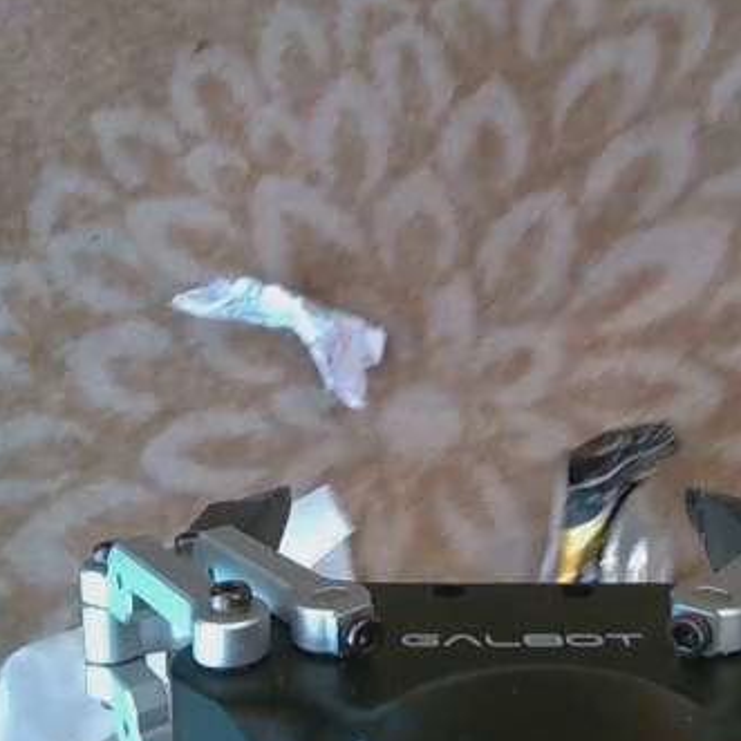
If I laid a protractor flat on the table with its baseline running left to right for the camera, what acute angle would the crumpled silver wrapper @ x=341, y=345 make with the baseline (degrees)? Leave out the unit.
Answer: 31
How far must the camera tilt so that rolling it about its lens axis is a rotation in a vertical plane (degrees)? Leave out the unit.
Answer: 68
